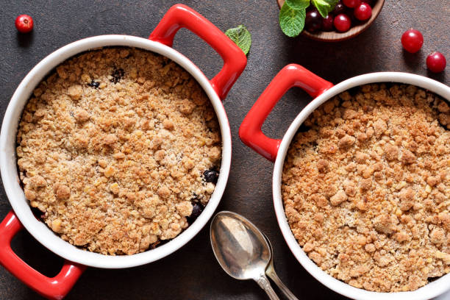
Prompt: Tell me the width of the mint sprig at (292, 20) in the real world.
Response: About 2.3cm across.

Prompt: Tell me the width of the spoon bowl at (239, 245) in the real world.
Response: About 3.4cm across.

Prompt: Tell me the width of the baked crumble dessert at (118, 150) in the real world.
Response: About 12.6cm across.

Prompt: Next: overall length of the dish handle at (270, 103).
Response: Maybe 5.7cm.

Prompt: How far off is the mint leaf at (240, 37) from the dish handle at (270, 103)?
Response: About 7.6cm apart.

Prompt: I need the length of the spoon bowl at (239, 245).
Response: Best guess, 4.9cm.

